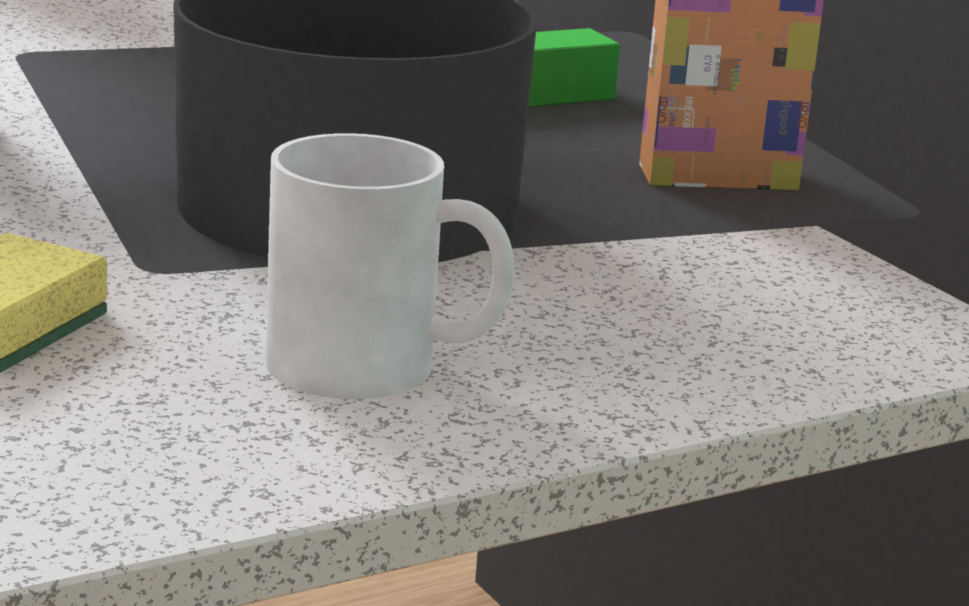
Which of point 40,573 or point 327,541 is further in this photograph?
point 327,541

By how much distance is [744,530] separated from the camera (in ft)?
6.129

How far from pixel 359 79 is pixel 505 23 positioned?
0.165 meters

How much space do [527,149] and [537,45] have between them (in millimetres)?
112

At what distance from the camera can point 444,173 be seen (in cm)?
108.3

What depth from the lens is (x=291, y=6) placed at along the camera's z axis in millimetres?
1220

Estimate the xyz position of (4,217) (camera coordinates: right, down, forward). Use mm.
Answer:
(-263, -47, 1125)

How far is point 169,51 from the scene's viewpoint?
4.755 ft

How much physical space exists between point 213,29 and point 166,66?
0.238 meters

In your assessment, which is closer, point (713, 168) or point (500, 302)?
point (500, 302)

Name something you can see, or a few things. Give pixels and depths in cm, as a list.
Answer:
- pot (348, 95): 104.9 cm

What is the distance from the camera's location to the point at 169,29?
1503mm

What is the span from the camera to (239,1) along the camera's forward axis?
3.928ft

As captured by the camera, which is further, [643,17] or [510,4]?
[643,17]

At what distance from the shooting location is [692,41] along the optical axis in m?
1.211

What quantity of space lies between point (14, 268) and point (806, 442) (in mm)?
383

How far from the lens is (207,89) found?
1.081 meters

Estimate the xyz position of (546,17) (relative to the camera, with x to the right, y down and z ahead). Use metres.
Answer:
(0.062, -0.283, 2.037)
